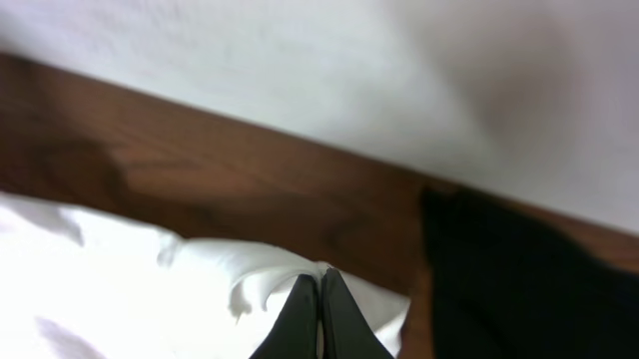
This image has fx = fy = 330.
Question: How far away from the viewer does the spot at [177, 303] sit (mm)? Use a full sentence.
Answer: Relative to the camera, the spot at [177, 303] sits at a depth of 273 millimetres.

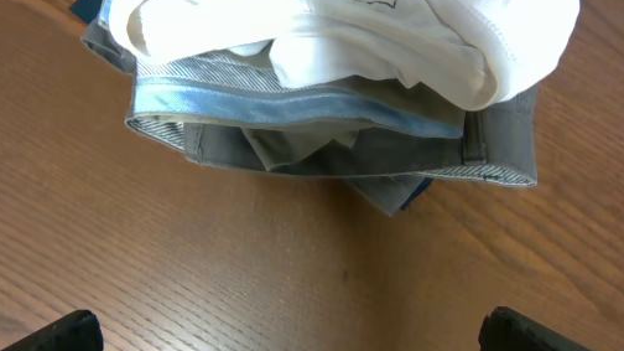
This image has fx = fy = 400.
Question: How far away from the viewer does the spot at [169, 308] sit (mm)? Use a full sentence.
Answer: Relative to the camera, the spot at [169, 308] sits at a depth of 268 millimetres.

